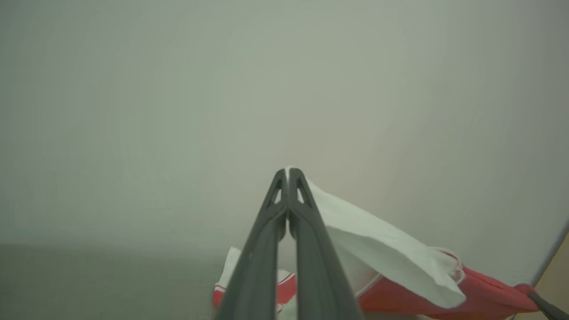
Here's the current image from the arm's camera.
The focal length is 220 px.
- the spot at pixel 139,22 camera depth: 40.2 cm
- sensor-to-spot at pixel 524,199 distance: 77.1 cm
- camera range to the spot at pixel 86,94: 41.4 cm
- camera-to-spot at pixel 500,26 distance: 47.0 cm
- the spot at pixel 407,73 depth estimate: 51.1 cm
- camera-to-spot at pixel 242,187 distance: 52.8 cm
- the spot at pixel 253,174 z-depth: 52.4 cm
